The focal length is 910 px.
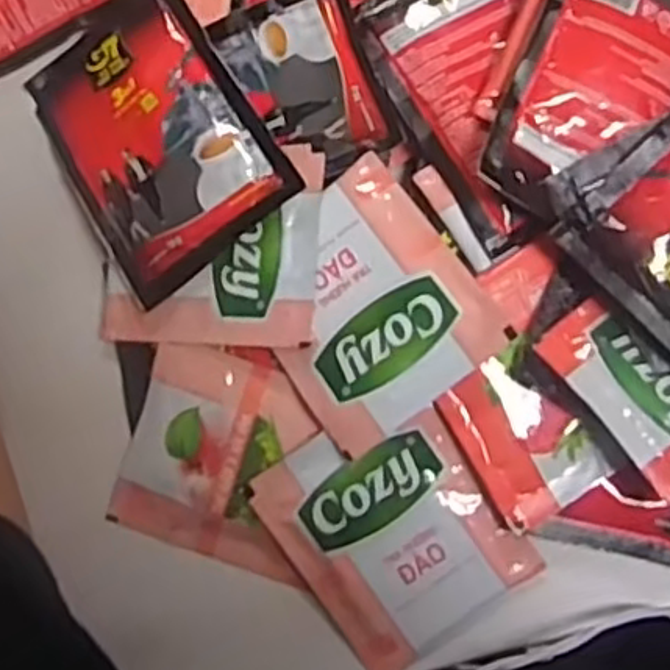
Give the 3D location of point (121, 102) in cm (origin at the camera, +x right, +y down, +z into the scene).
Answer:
(-7.3, -7.9, 30.2)

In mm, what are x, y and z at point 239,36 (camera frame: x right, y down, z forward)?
(-32, -101, 301)

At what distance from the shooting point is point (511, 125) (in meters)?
0.279

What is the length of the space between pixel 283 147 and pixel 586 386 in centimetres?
12.1

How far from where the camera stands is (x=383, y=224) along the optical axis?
0.285 m

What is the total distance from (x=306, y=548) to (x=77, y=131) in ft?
0.524

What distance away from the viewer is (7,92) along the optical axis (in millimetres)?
321

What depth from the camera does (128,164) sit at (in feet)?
0.982

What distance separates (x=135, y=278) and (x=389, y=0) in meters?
0.126

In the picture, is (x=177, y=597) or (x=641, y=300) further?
(x=177, y=597)

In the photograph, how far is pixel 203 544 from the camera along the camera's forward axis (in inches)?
11.92

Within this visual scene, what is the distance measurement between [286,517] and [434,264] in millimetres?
93

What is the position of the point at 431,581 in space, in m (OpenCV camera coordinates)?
(0.030, 0.077, 0.290)

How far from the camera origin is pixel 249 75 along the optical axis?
0.973ft

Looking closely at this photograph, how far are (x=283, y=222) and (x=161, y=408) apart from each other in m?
0.073

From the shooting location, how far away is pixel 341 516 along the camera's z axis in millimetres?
290

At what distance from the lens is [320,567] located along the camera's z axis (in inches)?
11.50

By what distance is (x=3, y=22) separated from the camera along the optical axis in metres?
0.318

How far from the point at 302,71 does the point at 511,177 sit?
77mm
